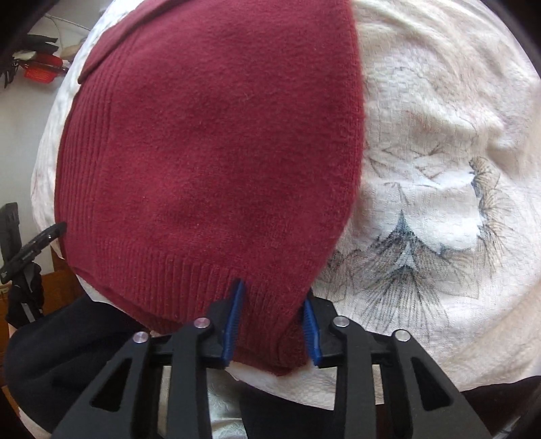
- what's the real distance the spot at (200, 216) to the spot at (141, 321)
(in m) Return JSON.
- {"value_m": 0.118}
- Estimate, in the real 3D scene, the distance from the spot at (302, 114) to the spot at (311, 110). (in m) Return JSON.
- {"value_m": 0.005}
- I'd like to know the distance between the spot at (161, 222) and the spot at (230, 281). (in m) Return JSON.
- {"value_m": 0.067}
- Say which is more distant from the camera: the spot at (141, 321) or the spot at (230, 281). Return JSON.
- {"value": "spot at (141, 321)"}
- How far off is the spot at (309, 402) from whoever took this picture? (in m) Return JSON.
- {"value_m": 0.123}
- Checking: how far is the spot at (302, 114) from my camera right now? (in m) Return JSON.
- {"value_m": 0.098}
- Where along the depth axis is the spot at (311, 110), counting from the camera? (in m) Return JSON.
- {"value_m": 0.096}
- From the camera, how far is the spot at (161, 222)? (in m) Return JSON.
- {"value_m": 0.136}
